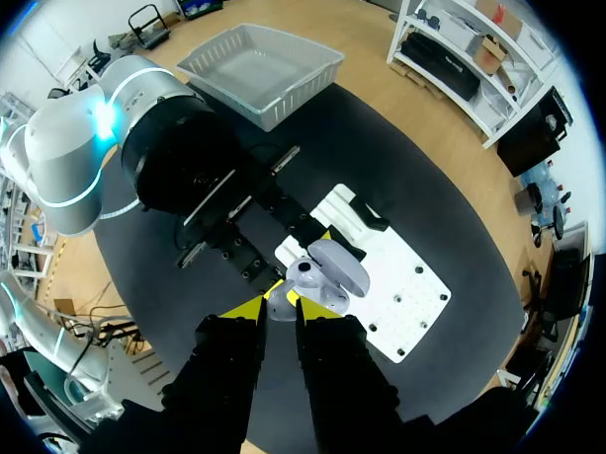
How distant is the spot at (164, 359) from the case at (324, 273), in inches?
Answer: 15.7 in
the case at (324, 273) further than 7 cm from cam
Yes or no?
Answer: yes
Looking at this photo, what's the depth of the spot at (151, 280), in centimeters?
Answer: 31.1 cm
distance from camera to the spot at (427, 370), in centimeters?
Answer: 28.1 cm
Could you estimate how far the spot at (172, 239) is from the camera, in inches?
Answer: 12.7 in
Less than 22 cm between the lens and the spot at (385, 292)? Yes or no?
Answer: no
